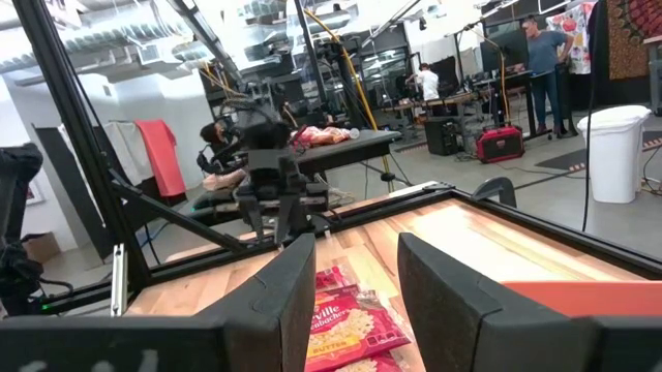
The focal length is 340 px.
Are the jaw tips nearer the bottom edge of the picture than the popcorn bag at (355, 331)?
No.

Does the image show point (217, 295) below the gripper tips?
Yes.

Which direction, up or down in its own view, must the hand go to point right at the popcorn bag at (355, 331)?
Down.

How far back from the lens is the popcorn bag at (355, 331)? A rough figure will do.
About 375 mm.

